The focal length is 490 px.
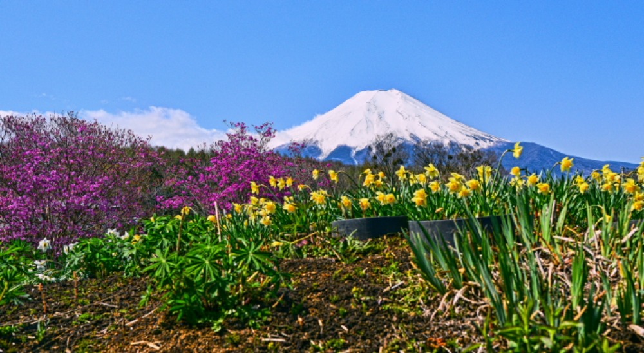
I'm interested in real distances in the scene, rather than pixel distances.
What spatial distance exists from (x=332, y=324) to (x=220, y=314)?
61cm

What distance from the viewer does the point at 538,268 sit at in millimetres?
2592

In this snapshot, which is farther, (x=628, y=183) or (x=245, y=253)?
(x=628, y=183)

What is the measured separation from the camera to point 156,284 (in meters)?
3.39

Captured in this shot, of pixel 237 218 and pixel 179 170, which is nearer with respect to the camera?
pixel 237 218

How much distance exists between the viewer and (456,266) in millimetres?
2537

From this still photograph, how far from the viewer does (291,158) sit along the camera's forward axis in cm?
1538

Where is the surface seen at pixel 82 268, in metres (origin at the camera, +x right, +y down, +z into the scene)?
(-1.97, 0.76, 4.04)

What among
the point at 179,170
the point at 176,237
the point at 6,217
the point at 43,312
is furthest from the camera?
the point at 179,170

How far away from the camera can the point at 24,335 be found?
286 centimetres

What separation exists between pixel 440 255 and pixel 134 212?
9.34 meters

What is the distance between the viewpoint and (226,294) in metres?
2.64

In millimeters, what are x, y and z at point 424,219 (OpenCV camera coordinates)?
(799, 340, 3842)

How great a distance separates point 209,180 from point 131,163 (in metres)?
2.28

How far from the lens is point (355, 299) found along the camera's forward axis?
272cm

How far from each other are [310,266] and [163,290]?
3.22 ft

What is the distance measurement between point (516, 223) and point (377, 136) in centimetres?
2028

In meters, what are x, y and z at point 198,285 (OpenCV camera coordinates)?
(-0.65, 0.57, 2.59)

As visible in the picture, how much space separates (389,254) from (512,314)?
4.24 feet

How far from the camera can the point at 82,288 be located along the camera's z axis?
3641 millimetres

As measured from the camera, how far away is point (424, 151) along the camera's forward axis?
23359 mm

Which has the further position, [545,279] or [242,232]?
[242,232]

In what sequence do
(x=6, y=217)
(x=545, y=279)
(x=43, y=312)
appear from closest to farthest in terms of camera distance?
(x=545, y=279) → (x=43, y=312) → (x=6, y=217)
